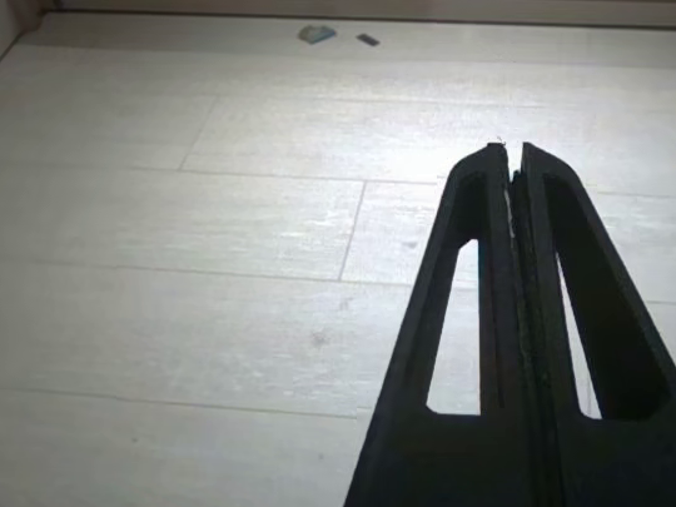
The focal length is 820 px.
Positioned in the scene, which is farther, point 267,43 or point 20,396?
point 267,43

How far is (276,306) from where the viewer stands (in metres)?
1.041

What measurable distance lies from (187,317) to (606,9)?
0.892m

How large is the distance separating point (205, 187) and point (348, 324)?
345 millimetres

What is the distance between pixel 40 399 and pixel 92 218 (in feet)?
0.977

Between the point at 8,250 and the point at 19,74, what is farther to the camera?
the point at 19,74

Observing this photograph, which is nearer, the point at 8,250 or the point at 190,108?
the point at 8,250

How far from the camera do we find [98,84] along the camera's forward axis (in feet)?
4.692

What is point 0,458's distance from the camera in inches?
37.29

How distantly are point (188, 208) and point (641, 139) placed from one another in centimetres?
67.4

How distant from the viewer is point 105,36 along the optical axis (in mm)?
1534

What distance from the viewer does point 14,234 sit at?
119.2 cm

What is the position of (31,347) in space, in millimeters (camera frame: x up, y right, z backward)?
(-111, -364, -1049)

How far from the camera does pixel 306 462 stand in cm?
88.8

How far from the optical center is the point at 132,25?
1554 millimetres

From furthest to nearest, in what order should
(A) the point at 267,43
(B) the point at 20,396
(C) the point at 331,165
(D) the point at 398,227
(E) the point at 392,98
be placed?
1. (A) the point at 267,43
2. (E) the point at 392,98
3. (C) the point at 331,165
4. (D) the point at 398,227
5. (B) the point at 20,396

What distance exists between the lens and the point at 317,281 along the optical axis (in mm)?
1062

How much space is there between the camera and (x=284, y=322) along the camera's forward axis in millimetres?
1024

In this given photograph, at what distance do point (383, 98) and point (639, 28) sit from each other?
0.489 meters

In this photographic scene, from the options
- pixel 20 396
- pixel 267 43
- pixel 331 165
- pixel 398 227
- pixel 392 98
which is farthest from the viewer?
pixel 267 43

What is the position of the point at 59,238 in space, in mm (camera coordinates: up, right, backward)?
(23, -375, -1177)

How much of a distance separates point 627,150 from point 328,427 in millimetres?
611

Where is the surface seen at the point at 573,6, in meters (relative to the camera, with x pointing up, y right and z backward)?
(0.437, 0.420, -1.382)
